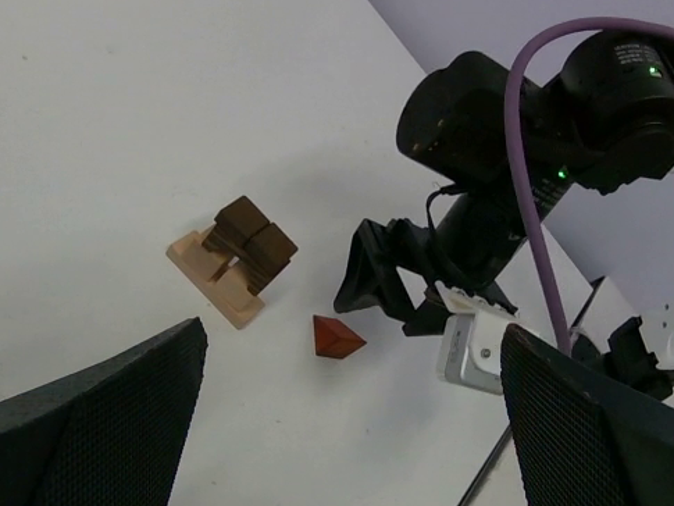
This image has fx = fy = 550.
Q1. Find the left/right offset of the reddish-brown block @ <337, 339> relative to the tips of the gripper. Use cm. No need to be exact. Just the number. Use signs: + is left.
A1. +3

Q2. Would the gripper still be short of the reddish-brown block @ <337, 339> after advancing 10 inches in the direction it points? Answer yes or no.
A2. no

